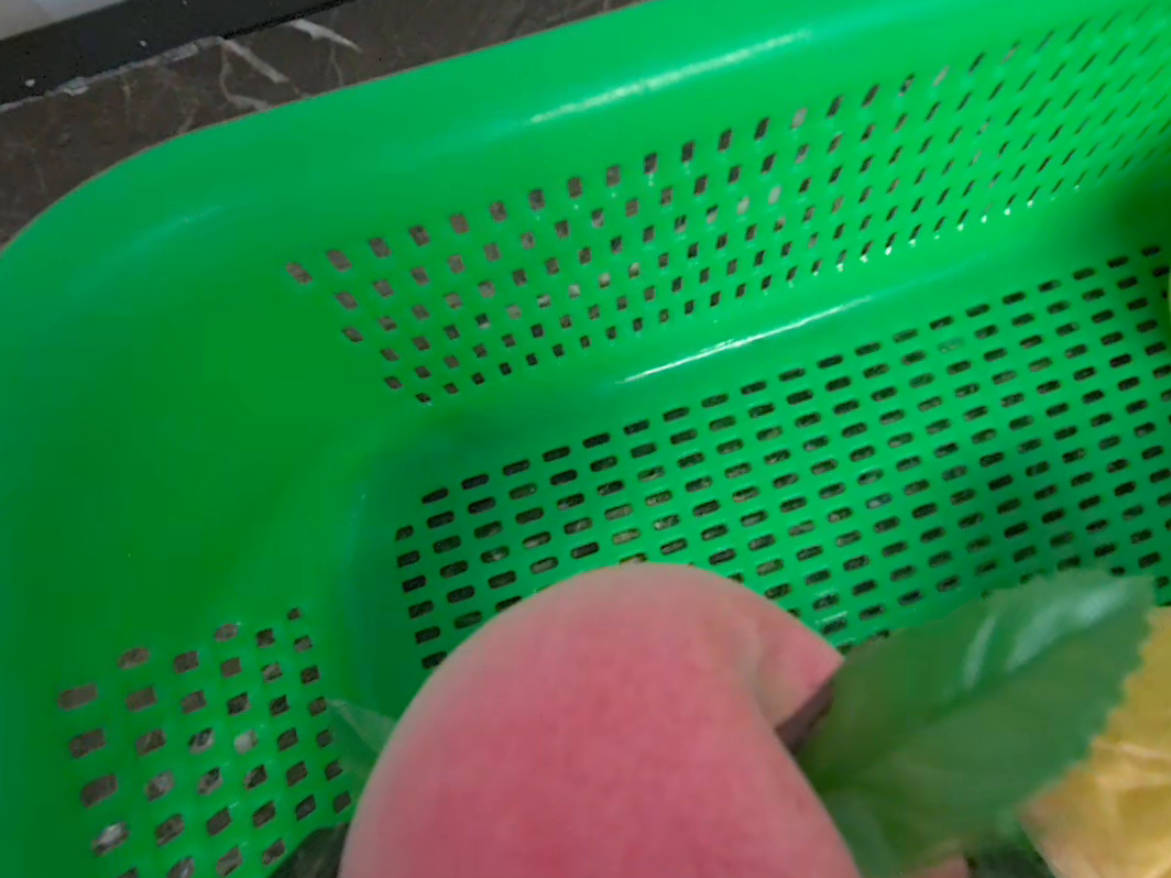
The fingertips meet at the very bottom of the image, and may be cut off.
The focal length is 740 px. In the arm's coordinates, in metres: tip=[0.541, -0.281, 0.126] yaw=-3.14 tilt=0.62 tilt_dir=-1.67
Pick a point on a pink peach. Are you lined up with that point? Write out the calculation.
Pink peach: at (608, 836)
Where the gripper would land if it went straight down: (654, 859)
Offset right in the picture ≈ -0.006 m
Offset up in the picture ≈ 0.013 m
Picture right, in the arm's axes = (cos(yaw), sin(yaw)) = (cos(-3.14), sin(-3.14)) = (-1.000, -0.002)
Picture up, in the arm's axes = (-sin(yaw), cos(yaw)) = (0.002, -1.000)
Move = offset right × picture right + offset up × picture up = -0.006 × (-1.000, -0.002) + 0.013 × (0.002, -1.000) = (0.006, -0.013) m
Goal = tip + move = (0.541, -0.281) + (0.006, -0.013) = (0.547, -0.294) m
Distance to move = √(0.006² + (-0.013)²) = 0.014 m
Lined up (within 0.02 m)? 0.014 < 0.02, so yes
